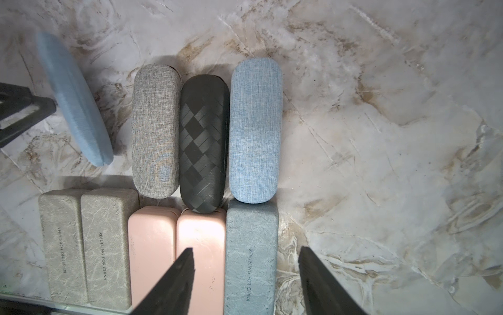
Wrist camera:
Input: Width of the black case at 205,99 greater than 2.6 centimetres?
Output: Yep.
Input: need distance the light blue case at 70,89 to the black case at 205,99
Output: 16.7 centimetres.
